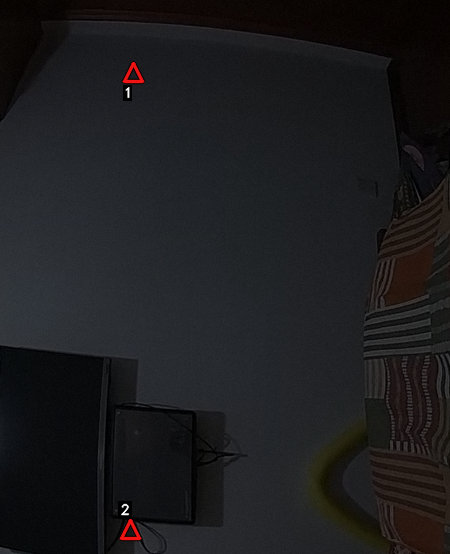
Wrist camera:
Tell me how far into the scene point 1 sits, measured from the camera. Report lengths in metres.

Estimated at 2.24 m.

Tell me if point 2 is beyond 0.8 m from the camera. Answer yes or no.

Yes.

